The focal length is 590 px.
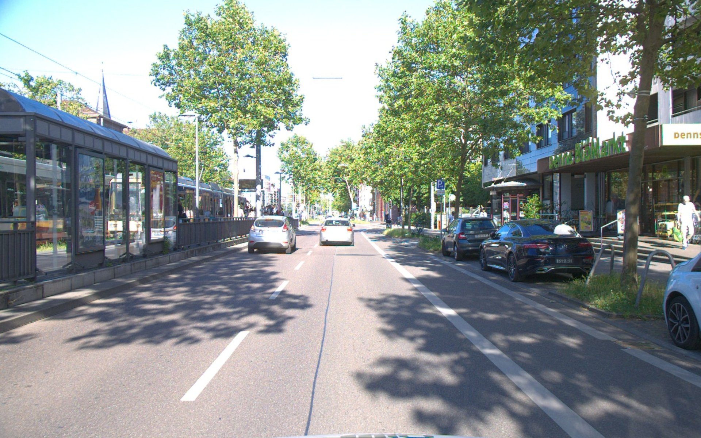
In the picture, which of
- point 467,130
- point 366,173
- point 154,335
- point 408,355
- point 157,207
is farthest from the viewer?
point 366,173

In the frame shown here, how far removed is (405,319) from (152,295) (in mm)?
5134

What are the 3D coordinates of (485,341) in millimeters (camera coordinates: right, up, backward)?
(1630, -1519, -7469)

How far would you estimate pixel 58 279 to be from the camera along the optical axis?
10088 millimetres

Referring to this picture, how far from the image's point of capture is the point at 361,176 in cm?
4941

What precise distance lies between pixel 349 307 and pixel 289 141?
68.4m

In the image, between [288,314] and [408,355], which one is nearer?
[408,355]

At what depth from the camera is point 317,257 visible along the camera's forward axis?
70.9 feet

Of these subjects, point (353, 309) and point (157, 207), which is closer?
point (353, 309)

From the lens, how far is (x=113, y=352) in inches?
256

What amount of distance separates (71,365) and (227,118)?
25.3m

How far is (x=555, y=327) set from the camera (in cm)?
863

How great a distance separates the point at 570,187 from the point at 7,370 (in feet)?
126

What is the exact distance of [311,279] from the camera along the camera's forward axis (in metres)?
14.3

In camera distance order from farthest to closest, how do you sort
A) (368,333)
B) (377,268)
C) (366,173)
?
(366,173) > (377,268) > (368,333)

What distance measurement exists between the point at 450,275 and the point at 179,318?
8.59 meters

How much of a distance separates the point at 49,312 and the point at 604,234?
2444 centimetres

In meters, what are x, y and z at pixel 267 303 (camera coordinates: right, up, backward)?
(-1.54, -1.47, -10.31)

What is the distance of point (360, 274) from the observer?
15.8 meters

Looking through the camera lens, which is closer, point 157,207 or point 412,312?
point 412,312

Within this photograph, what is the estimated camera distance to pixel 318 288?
1269 centimetres

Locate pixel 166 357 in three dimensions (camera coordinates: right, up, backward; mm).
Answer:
(-2043, -1461, -6344)

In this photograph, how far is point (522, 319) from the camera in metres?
9.18
